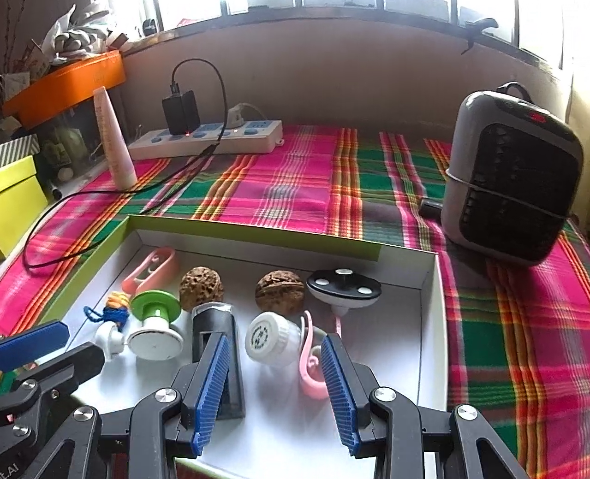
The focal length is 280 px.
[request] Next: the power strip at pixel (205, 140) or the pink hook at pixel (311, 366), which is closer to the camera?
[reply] the pink hook
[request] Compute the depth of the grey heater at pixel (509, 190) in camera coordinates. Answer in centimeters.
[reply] 16 cm
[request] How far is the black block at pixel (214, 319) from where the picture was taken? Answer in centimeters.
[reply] 15 cm
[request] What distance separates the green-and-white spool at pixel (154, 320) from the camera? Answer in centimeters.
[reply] 14 cm
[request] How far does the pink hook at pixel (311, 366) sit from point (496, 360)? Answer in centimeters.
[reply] 13 cm
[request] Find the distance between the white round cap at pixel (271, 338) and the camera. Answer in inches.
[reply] 5 in
